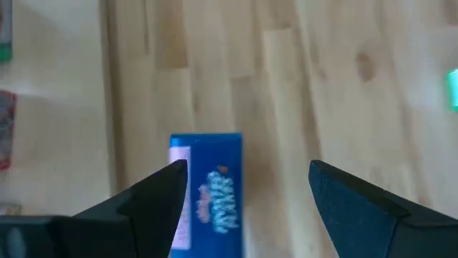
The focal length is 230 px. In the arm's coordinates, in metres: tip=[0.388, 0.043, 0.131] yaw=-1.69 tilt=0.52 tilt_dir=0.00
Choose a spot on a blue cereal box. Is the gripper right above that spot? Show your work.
Blue cereal box: at (208, 193)
Where the gripper would land: (250, 170)
Offset right in the picture: about -0.023 m
Offset up in the picture: about -0.011 m
Picture right, in the arm's axes = (cos(yaw), sin(yaw)) = (cos(-1.69), sin(-1.69)) = (-0.119, -0.993)
Picture up, in the arm's axes = (-sin(yaw), cos(yaw)) = (0.993, -0.119)
Move = offset right * picture right + offset up * picture up = -0.023 * (-0.119, -0.993) + (-0.011) * (0.993, -0.119) = (-0.008, 0.024) m
New position = tip + move = (0.388, 0.043) + (-0.008, 0.024) = (0.380, 0.067) m
Distance to move = sqrt((-0.008)^2 + 0.024^2) = 0.025 m
Lined up (within 0.02 m)? 0.025 >= 0.02, so no
